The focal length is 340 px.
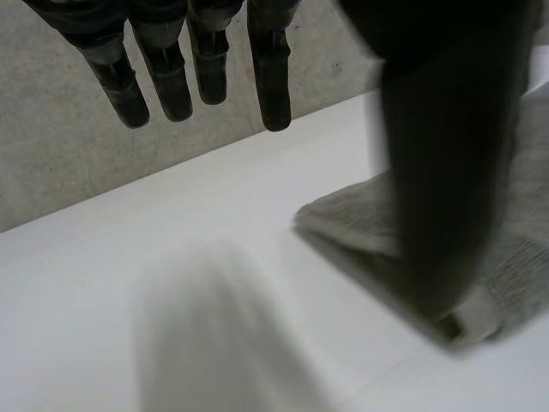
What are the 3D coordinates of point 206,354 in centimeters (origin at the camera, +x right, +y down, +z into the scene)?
(-5.2, 10.9, 25.0)

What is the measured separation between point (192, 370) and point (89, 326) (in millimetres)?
129

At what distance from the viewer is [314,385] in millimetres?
212

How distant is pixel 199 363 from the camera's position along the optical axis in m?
0.246

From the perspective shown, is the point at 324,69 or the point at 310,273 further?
the point at 324,69

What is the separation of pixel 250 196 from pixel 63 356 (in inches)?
10.25

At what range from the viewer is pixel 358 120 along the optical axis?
611 millimetres

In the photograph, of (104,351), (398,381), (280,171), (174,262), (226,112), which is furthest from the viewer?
(226,112)

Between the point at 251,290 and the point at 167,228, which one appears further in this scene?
the point at 167,228

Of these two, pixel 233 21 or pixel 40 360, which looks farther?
pixel 233 21

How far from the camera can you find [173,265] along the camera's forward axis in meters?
0.352

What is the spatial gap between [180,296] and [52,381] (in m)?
0.116

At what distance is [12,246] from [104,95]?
269mm

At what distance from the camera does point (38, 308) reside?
346 millimetres

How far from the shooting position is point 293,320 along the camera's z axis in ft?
0.844

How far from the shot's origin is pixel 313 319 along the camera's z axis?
0.253 m

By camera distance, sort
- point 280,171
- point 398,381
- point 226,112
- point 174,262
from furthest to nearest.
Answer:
point 226,112, point 280,171, point 174,262, point 398,381

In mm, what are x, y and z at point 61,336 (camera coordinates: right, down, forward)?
(-196, 117, 305)

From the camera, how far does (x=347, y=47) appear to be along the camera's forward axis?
0.707 metres

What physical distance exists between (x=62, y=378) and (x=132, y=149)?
0.411 metres

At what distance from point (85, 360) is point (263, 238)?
191 millimetres

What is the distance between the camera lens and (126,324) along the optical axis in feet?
0.979

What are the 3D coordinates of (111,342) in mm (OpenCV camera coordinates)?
(-141, 114, 287)
